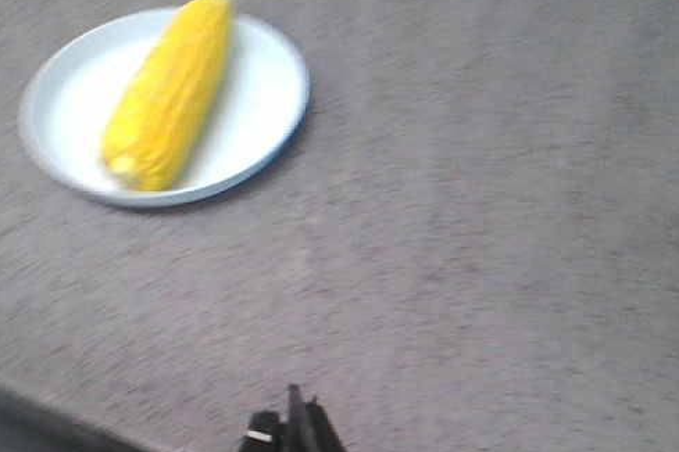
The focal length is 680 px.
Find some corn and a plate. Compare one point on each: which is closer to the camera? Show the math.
Corn: at (154, 125), depth ≈ 40.1 cm
Plate: at (68, 103), depth ≈ 47.2 cm
Comparison: 40.1 < 47.2
Answer: corn
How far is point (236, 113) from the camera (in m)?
0.466
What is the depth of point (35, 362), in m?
0.361
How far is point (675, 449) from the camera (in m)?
0.323
